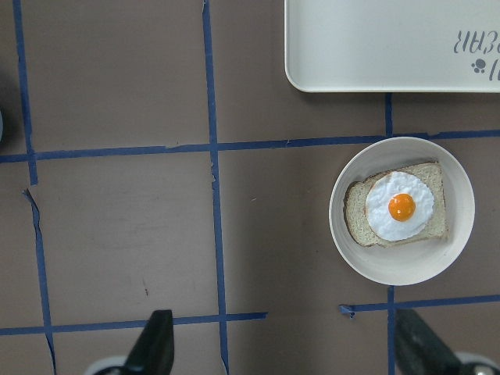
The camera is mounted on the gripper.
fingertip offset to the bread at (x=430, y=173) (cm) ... right 22.3, then up 4.1, then forward 33.2
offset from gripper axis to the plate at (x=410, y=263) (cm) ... right 20.5, then down 8.5
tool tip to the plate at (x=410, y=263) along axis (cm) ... 33.8
